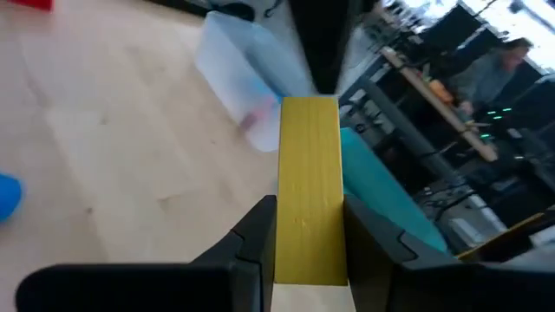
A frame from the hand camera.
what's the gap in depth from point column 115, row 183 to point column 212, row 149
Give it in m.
My estimate is 0.085 metres.
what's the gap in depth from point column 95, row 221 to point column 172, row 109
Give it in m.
My estimate is 0.110 metres.
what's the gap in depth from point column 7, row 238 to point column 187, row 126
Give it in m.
My estimate is 0.140 metres.
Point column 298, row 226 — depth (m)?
Around 0.093 metres.
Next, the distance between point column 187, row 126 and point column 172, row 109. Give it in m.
Looks like 0.024 metres.
